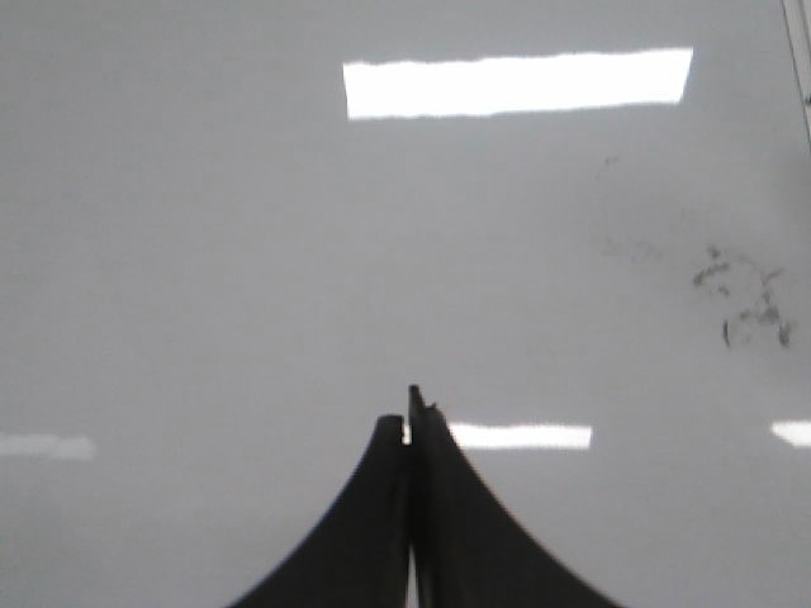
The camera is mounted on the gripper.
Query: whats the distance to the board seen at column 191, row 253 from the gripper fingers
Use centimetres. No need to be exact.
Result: approx. 30 centimeters
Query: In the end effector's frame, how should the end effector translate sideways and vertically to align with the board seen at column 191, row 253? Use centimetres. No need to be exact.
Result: left by 13 centimeters, then down by 4 centimeters
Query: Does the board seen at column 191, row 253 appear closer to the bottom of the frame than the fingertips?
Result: no
